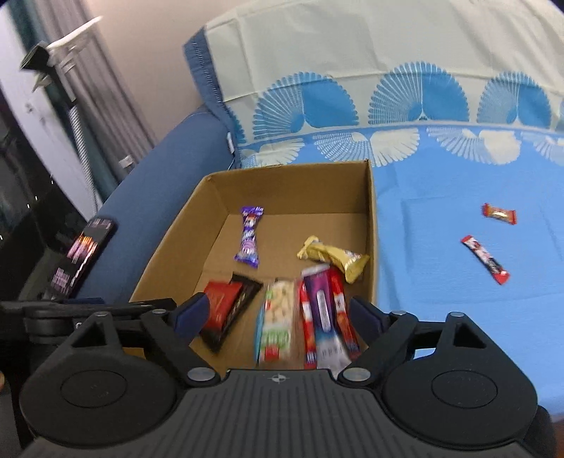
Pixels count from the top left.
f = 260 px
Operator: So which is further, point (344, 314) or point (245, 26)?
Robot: point (245, 26)
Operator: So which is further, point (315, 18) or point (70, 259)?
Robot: point (315, 18)
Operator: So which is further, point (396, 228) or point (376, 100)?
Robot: point (376, 100)
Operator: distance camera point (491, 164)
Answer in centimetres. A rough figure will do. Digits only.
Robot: 42
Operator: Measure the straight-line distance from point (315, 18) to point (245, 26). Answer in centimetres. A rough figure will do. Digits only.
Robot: 17
